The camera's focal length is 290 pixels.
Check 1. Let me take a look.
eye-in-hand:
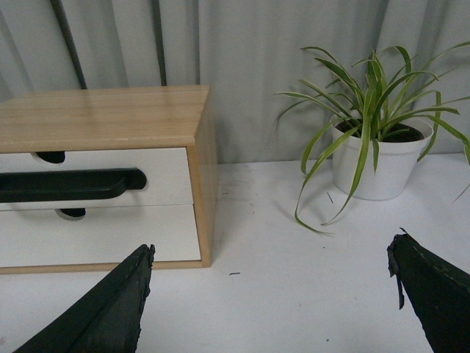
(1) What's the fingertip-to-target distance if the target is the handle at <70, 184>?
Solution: 300 millimetres
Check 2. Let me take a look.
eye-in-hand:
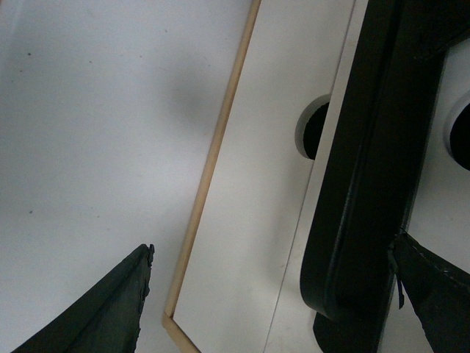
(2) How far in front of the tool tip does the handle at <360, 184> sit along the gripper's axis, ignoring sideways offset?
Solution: 15 millimetres
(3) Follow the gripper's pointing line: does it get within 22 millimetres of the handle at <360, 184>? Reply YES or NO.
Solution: NO
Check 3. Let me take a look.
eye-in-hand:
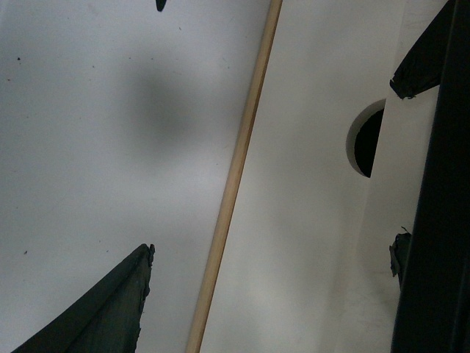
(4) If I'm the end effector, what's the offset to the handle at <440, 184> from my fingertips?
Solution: right: 34 millimetres, up: 39 millimetres, back: 25 millimetres
